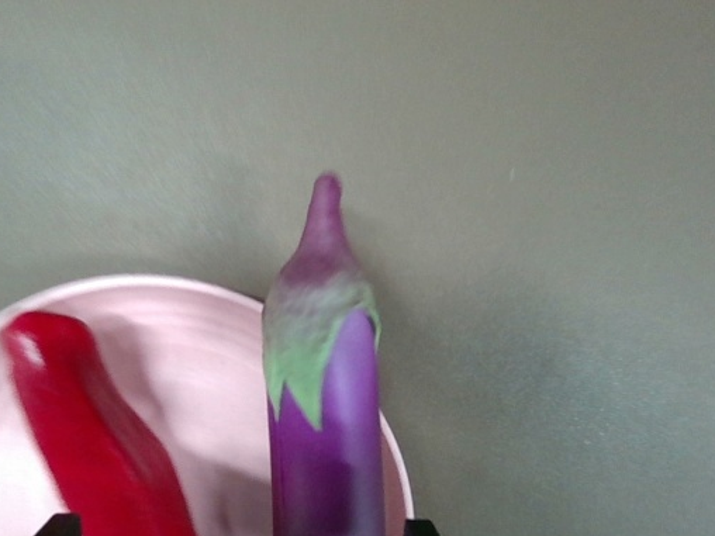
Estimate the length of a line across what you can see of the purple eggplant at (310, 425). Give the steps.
Real size ≈ 3.2 cm
Opposite edges: (269, 426), (379, 424)
Apparent size = √((379 − 269)² + (426 − 424)²) = 110 px
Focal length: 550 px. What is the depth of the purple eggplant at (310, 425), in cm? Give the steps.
Depth = focal length × real size ÷ apparent size = 550 × 3.2 ÷ 110 = 16.0 cm
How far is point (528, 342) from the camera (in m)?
0.217
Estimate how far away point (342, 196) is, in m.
0.209
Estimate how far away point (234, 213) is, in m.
0.210
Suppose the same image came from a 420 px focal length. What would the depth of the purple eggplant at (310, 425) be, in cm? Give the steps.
Depth = focal length × real size ÷ apparent size = 420 × 3.2 ÷ 110 = 12.2 cm
